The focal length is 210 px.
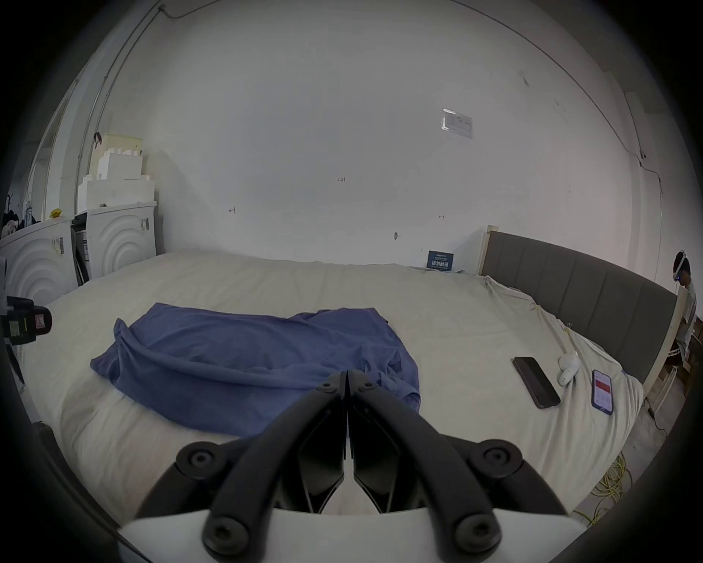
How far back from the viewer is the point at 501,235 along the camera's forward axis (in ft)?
3.216

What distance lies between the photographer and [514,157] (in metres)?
1.005

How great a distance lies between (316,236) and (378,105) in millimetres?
870

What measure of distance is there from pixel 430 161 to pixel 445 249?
547 millimetres

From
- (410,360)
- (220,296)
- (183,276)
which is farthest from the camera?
(183,276)

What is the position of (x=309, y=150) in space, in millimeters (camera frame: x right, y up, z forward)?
(-236, 728, 993)

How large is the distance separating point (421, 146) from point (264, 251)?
3.667 feet

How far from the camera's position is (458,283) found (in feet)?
2.978

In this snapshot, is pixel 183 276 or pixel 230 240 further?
pixel 230 240

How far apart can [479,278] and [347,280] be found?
0.767 meters

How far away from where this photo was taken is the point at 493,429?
0.747 feet

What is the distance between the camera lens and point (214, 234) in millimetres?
1108

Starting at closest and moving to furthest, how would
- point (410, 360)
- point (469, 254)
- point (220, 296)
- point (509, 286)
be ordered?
point (410, 360), point (220, 296), point (509, 286), point (469, 254)

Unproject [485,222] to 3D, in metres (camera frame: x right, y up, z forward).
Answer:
(0.878, 0.394, 1.156)

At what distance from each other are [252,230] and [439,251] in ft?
3.735

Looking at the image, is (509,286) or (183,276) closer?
(183,276)

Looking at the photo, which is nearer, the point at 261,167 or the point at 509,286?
the point at 509,286

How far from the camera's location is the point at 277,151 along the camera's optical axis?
0.981 m

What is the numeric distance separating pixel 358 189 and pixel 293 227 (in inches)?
16.53

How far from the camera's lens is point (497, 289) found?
0.836m

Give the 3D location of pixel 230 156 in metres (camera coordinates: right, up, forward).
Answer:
(-0.726, 0.753, 0.963)

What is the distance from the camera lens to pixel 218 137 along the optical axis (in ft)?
2.984

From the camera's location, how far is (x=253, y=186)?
1037 millimetres
